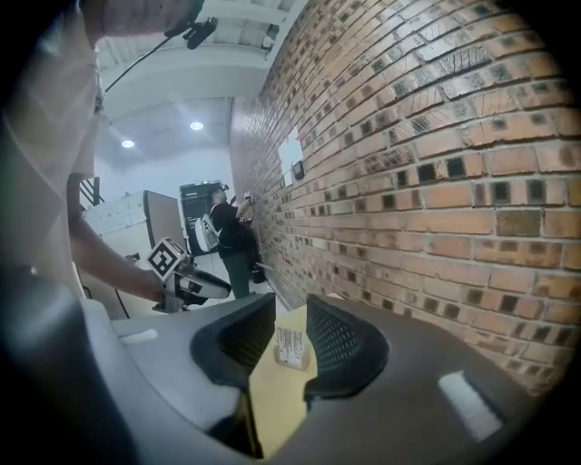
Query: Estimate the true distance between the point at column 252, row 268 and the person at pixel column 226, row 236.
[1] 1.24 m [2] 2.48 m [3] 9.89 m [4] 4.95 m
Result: 1
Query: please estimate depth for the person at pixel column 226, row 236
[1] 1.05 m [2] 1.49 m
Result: 2
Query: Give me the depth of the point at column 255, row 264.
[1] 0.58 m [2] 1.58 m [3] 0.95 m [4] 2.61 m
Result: 4
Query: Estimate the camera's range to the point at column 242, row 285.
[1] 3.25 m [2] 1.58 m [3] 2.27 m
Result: 2
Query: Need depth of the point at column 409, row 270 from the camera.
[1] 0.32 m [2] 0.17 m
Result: 1
